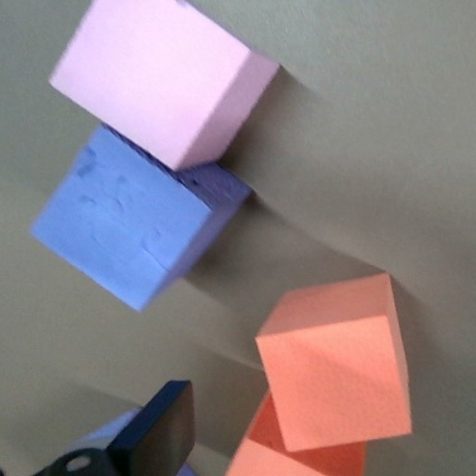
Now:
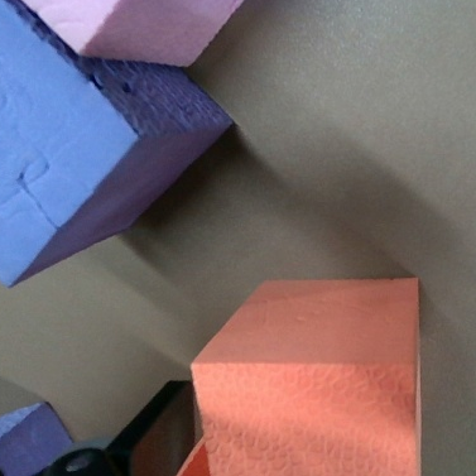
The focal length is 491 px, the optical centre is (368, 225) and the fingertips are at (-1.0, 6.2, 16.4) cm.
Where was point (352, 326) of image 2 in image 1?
[348, 305]
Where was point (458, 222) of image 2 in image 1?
[411, 233]
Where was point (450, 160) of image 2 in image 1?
[397, 193]
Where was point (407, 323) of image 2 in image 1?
[382, 298]
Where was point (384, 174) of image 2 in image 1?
[355, 209]
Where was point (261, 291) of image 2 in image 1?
[286, 296]
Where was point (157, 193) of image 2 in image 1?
[208, 243]
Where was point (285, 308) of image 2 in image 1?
[305, 303]
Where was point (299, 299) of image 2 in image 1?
[312, 297]
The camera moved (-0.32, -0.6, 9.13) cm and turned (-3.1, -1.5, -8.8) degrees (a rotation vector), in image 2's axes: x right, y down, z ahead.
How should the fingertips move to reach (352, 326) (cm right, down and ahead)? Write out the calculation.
Same point in image 1: (348, 305)
Lens distortion: small
Without the rotation = (348, 305) rotated by (3.1, 1.5, 8.8) degrees = (351, 275)
Parallax in y = 275 - 326 = -51 px
Pixels from centre = 275 - 225 = 50 px
Depth = (focal length * move down - pixels from centre * move ahead) / parallax = (491 * (-0.6) - 50 * 9.13) / (-51) = (-294.6 - 456.5) / (-51) = -751.1 / (-51) = 14.7 cm
Right of the camera = (x - centre x) * depth / focal length = (352 - 368) * 14.7 / 491 = -0.5 cm
Down from the camera = (y - centre y) * depth / focal length = (326 - 225) * 14.7 / 491 = 3.0 cm
Offset = (right, down, depth) - fingertips = (-0.5, 3.0, 14.7) - (-1.0, 6.2, 16.4) = (0.5, -3.2, -1.7) cm
Between the fingers? no
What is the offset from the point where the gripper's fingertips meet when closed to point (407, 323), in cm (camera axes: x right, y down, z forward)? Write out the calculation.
Same point in image 1: (382, 298)
Lens distortion: small
Without the rotation = (382, 298) rotated by (3.1, 1.5, 8.8) degrees = (385, 273)
Parallax in y = 273 - 323 = -50 px
Pixels from centre = 273 - 225 = 48 px
Depth = (focal length * move down - pixels from centre * move ahead) / parallax = (491 * (-0.6) - 48 * 9.13) / (-50) = (-294.6 - 438.24) / (-50) = -732.84 / (-50) = 14.7 cm
Right of the camera = (x - centre x) * depth / focal length = (407 - 368) * 14.7 / 491 = 1.2 cm
Down from the camera = (y - centre y) * depth / focal length = (323 - 225) * 14.7 / 491 = 2.9 cm
Offset = (right, down, depth) - fingertips = (1.2, 2.9, 14.7) - (-1.0, 6.2, 16.4) = (2.2, -3.3, -1.7) cm
Between the fingers? no
